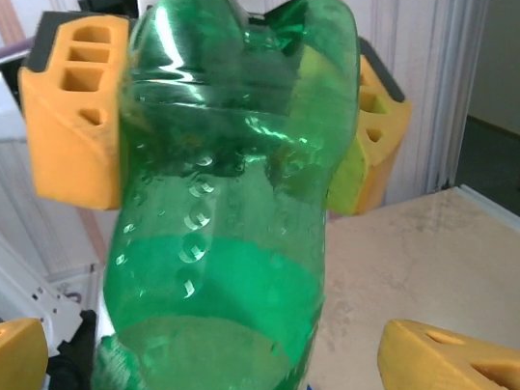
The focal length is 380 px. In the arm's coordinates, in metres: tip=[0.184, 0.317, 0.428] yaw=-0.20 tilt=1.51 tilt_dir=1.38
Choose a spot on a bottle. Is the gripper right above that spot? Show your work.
Bottle: at (221, 260)
Going straight down, the gripper lands at: (211, 336)
Error right in the image ≈ 0.006 m
Error up in the image ≈ -0.002 m
Image right, in the arm's axes = (cos(yaw), sin(yaw)) = (cos(-0.20), sin(-0.20)) = (0.980, -0.199)
Image up, in the arm's axes = (-sin(yaw), cos(yaw)) = (0.199, 0.980)
Move = error right * image right + error up * image up = 0.006 * (0.980, -0.199) + (-0.002) * (0.199, 0.980) = (0.005, -0.003) m
Goal = tip + move = (0.184, 0.317) + (0.005, -0.003) = (0.189, 0.314) m
Distance to move = sqrt(0.005^2 + (-0.003)^2) = 0.006 m
Lined up (within 0.02 m)? 0.006 < 0.02, so yes
